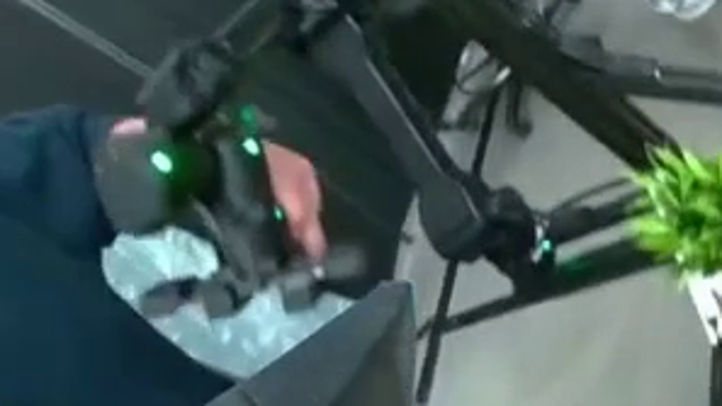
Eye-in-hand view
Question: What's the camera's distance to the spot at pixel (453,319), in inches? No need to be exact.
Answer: 105 inches

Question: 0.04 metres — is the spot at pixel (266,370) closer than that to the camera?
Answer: no

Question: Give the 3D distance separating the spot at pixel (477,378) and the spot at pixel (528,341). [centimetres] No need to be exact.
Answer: 22 centimetres

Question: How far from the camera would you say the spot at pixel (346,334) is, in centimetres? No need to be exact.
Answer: 9 centimetres

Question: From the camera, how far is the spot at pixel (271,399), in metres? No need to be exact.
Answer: 0.07 metres

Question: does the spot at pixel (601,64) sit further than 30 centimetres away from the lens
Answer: yes

